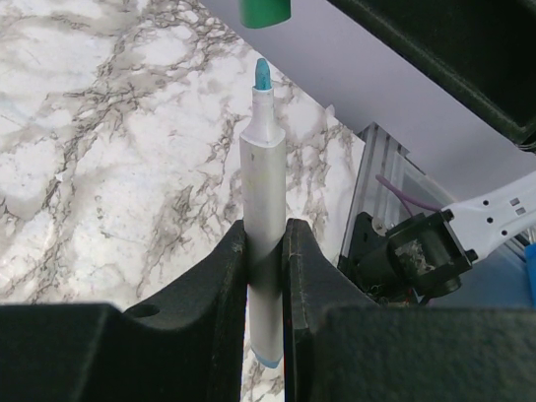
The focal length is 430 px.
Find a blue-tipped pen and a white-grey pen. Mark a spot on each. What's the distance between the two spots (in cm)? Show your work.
Blue-tipped pen: pixel (266, 80), depth ≈ 10.7 cm
White-grey pen: pixel (263, 136), depth ≈ 11.1 cm
Gap across the image ≈ 1.4 cm
Depth gap = 11.1 - 10.7 = 0.4 cm
Distance = sqrt(gap across the image^2 + depth gap^2) = sqrt(1.4^2 + 0.4^2) = 1.5 cm
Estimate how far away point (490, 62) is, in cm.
10.0
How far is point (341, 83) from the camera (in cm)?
72.4
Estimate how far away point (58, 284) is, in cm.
33.4
